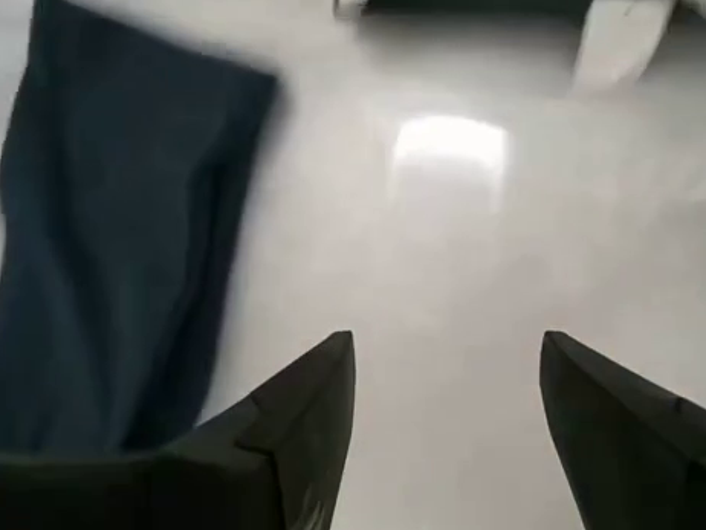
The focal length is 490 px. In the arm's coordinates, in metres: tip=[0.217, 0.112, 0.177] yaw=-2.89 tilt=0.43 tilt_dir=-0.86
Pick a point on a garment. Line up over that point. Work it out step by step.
Garment: pixel (107, 255)
Going straight down, the gripper lands at: (482, 312)
Offset right in the image ≈ -0.244 m
Offset up in the image ≈ 0.034 m
Image right, in the arm's axes = (cos(yaw), sin(yaw)) = (cos(-2.89), sin(-2.89)) = (-0.969, -0.249)
Image up, in the arm's axes = (-sin(yaw), cos(yaw)) = (0.249, -0.969)
Move = offset right * image right + offset up * image up = -0.244 * (-0.969, -0.249) + 0.034 * (0.249, -0.969) = (0.245, 0.028) m
New position = tip + move = (0.217, 0.112) + (0.245, 0.028) = (0.462, 0.140) m
Distance to move = sqrt(0.245^2 + 0.028^2) = 0.247 m
Lined up before moving (within 0.02 m)? 0.247 >= 0.02, so no
